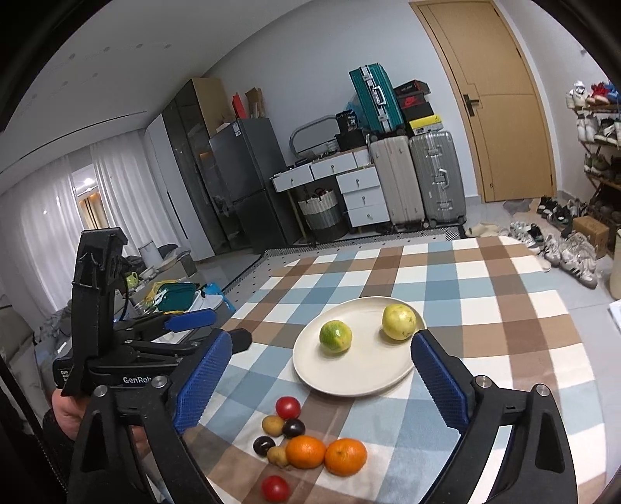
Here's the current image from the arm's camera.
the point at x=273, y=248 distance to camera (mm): 2545
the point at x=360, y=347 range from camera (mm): 340
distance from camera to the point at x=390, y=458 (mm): 177
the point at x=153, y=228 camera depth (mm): 2918
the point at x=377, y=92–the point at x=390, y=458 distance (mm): 2020
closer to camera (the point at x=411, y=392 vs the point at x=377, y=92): point at x=411, y=392
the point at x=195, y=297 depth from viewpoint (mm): 888
